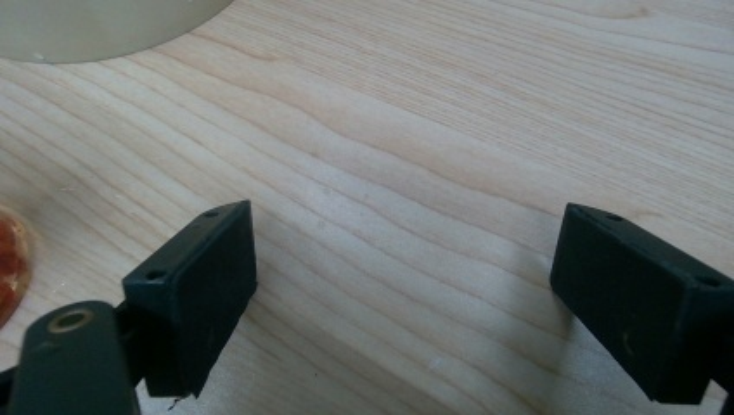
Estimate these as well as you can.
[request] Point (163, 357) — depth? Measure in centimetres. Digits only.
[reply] 6.2
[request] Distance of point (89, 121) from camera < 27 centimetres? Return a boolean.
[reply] true
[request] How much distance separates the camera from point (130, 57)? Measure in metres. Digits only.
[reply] 0.142
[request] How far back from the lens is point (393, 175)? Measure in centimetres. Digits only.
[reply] 11.7
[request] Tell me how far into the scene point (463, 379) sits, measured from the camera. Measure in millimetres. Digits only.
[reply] 90
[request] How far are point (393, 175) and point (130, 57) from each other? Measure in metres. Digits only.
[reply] 0.111
